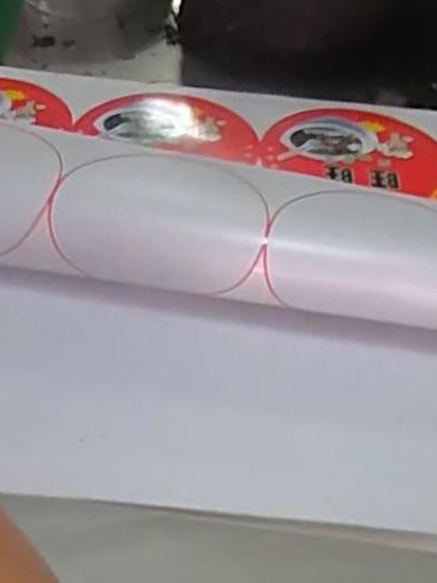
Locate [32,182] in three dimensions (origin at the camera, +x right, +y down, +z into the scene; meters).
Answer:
(-0.128, -0.075, 0.526)

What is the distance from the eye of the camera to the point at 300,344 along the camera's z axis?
53.8 centimetres

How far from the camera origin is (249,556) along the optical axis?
0.442 meters

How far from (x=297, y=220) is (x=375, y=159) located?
0.359ft

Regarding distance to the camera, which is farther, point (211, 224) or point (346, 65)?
point (346, 65)

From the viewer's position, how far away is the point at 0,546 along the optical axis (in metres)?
0.317

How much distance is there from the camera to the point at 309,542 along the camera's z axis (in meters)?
0.448

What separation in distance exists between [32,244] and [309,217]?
0.194 m

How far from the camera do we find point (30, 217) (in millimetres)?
532

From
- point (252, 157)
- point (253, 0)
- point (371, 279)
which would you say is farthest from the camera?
point (253, 0)

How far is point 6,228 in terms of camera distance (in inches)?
21.32

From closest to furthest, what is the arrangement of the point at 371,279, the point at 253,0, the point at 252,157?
the point at 371,279 → the point at 252,157 → the point at 253,0

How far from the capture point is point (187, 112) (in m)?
0.643

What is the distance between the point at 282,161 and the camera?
594mm

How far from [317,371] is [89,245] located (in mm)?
175

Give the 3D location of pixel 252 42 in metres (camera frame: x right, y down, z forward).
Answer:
(0.033, -0.237, 0.724)

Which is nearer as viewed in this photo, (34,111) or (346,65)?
(34,111)

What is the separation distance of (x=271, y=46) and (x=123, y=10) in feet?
0.641

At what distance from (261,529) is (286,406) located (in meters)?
0.079

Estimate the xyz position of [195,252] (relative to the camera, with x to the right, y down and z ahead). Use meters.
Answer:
(-0.016, -0.028, 0.530)

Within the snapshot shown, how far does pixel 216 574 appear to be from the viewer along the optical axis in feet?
1.429

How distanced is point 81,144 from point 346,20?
0.277m

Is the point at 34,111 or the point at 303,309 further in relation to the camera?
the point at 34,111
